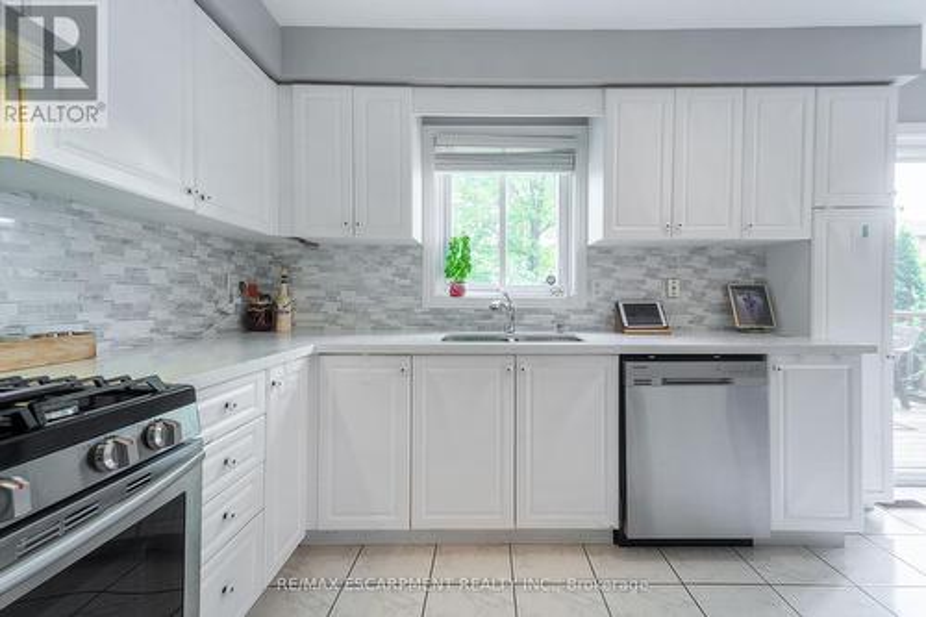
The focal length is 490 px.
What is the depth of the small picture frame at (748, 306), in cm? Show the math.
Edge pixels: (729, 306), (773, 306)
Physical size ≈ 25.3 cm
Apparent size = 773 − 729 = 44 px
Depth = focal length × physical size ÷ apparent size = 490 × 25.3 ÷ 44 = 281.8 cm
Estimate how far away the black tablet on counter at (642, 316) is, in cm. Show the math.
Edge pixels: (616, 316), (666, 316)
Physical size ≈ 29.1 cm
Apparent size = 666 − 616 = 50 px
Depth = focal length × physical size ÷ apparent size = 490 × 29.1 ÷ 50 = 285.2 cm
